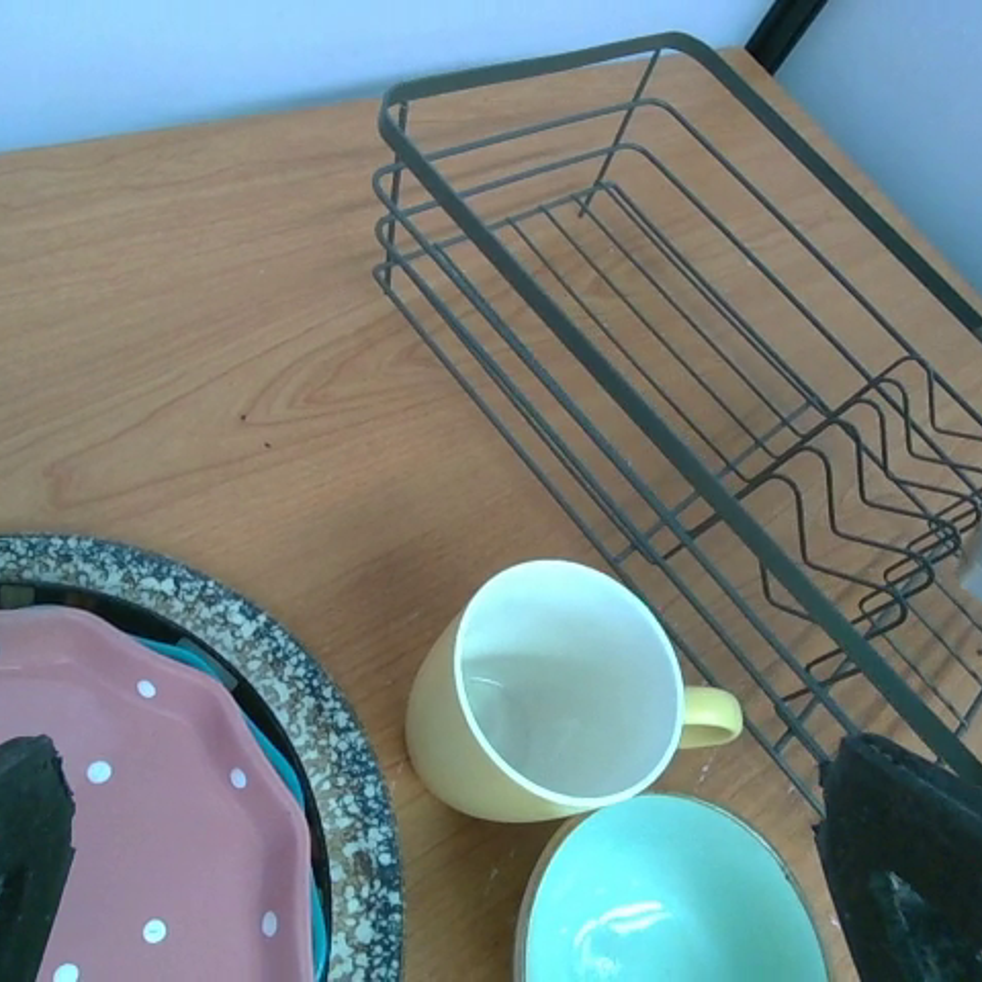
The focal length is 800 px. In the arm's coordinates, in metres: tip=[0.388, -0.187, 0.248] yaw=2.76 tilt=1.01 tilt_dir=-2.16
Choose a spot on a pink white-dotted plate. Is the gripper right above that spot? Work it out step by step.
Pink white-dotted plate: at (187, 880)
Where the gripper would land: (258, 901)
Error right in the image ≈ -0.022 m
Error up in the image ≈ 0.005 m
Image right, in the arm's axes = (cos(yaw), sin(yaw)) = (cos(2.76), sin(2.76)) = (-0.928, 0.372)
Image up, in the arm's axes = (-sin(yaw), cos(yaw)) = (-0.372, -0.928)
Move = error right * image right + error up * image up = -0.022 * (-0.928, 0.372) + 0.005 * (-0.372, -0.928) = (0.019, -0.013) m
Goal = tip + move = (0.388, -0.187) + (0.019, -0.013) = (0.407, -0.200) m
Length of the move = sqrt(0.019^2 + (-0.013)^2) = 0.023 m
Lined up (within 0.02 m)? 0.023 >= 0.02, so no
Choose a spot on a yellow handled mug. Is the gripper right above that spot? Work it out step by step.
Yellow handled mug: at (551, 706)
Where the gripper would land: (258, 901)
Error right in the image ≈ 0.115 m
Error up in the image ≈ 0.078 m
Image right, in the arm's axes = (cos(yaw), sin(yaw)) = (cos(2.76), sin(2.76)) = (-0.928, 0.372)
Image up, in the arm's axes = (-sin(yaw), cos(yaw)) = (-0.372, -0.928)
Move = error right * image right + error up * image up = 0.115 * (-0.928, 0.372) + 0.078 * (-0.372, -0.928) = (-0.136, -0.030) m
Goal = tip + move = (0.388, -0.187) + (-0.136, -0.030) = (0.252, -0.217) m
Length of the move = sqrt((-0.136)^2 + (-0.030)^2) = 0.139 m
Lined up (within 0.02 m)? 0.139 >= 0.02, so no
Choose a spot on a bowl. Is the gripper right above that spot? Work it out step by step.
Bowl: at (651, 888)
Where the gripper would land: (258, 901)
Error right in the image ≈ 0.152 m
Error up in the image ≈ 0.010 m
Image right, in the arm's axes = (cos(yaw), sin(yaw)) = (cos(2.76), sin(2.76)) = (-0.928, 0.372)
Image up, in the arm's axes = (-sin(yaw), cos(yaw)) = (-0.372, -0.928)
Move = error right * image right + error up * image up = 0.152 * (-0.928, 0.372) + 0.010 * (-0.372, -0.928) = (-0.145, 0.047) m
Goal = tip + move = (0.388, -0.187) + (-0.145, 0.047) = (0.243, -0.140) m
Length of the move = sqrt((-0.145)^2 + 0.047^2) = 0.152 m
Lined up (within 0.02 m)? 0.152 >= 0.02, so no
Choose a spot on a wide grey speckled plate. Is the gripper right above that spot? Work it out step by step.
Wide grey speckled plate: at (320, 725)
Where the gripper would land: (258, 901)
Error right in the image ≈ 0.021 m
Error up in the image ≈ 0.066 m
Image right, in the arm's axes = (cos(yaw), sin(yaw)) = (cos(2.76), sin(2.76)) = (-0.928, 0.372)
Image up, in the arm's axes = (-sin(yaw), cos(yaw)) = (-0.372, -0.928)
Move = error right * image right + error up * image up = 0.021 * (-0.928, 0.372) + 0.066 * (-0.372, -0.928) = (-0.044, -0.053) m
Goal = tip + move = (0.388, -0.187) + (-0.044, -0.053) = (0.344, -0.240) m
Length of the move = sqrt((-0.044)^2 + (-0.053)^2) = 0.069 m
Lined up (within 0.02 m)? 0.069 >= 0.02, so no
